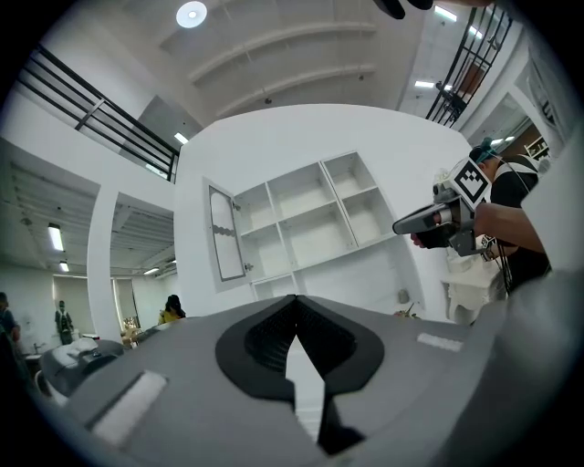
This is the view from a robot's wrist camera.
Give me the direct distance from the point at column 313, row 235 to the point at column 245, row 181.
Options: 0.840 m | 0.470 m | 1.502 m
0.840 m
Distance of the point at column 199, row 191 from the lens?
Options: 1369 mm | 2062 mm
1369 mm
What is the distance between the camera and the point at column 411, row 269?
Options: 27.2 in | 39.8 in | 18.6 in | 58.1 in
27.2 in
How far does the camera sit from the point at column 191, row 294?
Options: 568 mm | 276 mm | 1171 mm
1171 mm
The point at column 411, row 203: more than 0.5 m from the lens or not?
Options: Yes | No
Yes
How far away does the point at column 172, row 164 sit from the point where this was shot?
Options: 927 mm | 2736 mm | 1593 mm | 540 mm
1593 mm
